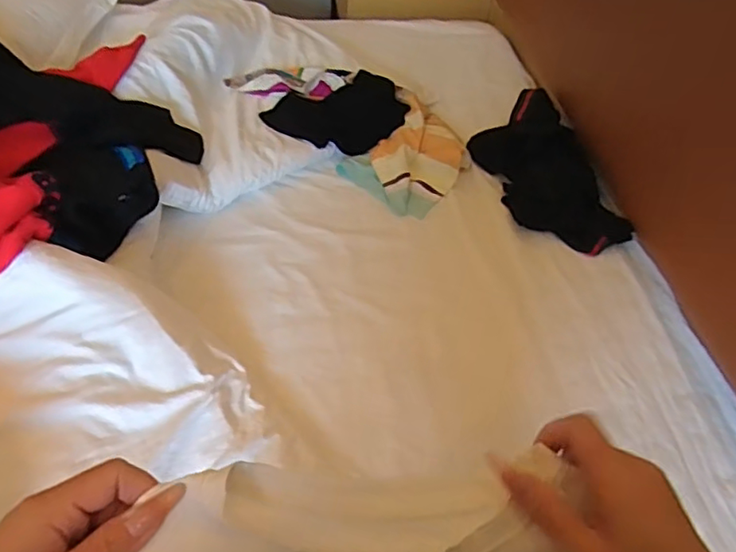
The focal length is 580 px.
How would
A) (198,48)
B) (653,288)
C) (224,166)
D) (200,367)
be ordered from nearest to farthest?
(200,367) → (653,288) → (224,166) → (198,48)

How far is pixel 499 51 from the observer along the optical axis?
5.077 ft

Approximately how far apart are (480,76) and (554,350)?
0.85 m

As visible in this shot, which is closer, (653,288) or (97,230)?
(97,230)

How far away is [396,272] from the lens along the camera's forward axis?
108.0 centimetres

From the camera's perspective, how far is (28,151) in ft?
3.22

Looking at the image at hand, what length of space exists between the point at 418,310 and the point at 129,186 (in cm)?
52.8

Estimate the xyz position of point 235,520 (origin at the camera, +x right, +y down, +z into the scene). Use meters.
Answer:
(-0.065, 0.120, 0.286)

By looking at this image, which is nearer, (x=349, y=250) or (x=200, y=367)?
(x=200, y=367)

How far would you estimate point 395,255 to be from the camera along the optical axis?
3.626 ft

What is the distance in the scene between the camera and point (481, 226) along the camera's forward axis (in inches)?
45.28

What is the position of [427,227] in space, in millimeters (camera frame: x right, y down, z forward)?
(118, -95, 1151)

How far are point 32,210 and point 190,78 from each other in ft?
1.82

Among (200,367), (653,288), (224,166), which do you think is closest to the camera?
(200,367)

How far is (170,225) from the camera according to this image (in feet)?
3.55

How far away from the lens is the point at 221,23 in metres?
1.42

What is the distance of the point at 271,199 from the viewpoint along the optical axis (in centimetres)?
117.1

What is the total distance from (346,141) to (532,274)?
50.0 centimetres

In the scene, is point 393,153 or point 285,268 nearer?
point 285,268

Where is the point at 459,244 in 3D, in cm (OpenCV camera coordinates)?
(17.7, -6.1, 112.6)

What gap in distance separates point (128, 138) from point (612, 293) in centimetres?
93.4

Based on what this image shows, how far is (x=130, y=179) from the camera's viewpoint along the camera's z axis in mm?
956

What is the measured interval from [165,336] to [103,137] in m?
0.47
